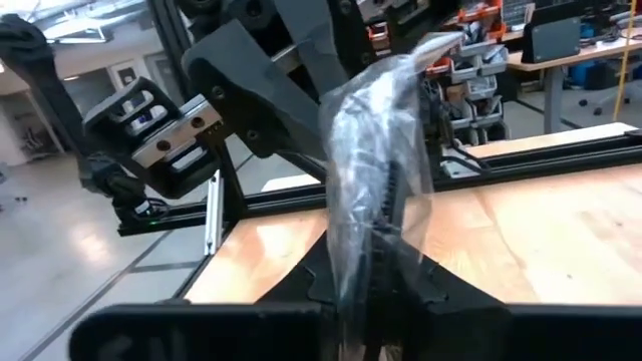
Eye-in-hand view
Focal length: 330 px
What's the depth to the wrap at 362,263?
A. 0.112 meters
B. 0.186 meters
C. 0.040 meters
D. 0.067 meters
D
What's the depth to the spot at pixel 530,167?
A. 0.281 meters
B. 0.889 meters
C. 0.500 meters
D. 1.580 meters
C
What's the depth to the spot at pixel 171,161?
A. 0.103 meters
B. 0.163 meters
B
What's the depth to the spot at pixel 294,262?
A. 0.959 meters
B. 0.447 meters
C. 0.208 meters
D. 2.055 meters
B
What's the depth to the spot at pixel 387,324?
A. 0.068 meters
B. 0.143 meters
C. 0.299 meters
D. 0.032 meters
A
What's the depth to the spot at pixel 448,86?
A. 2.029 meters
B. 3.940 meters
A
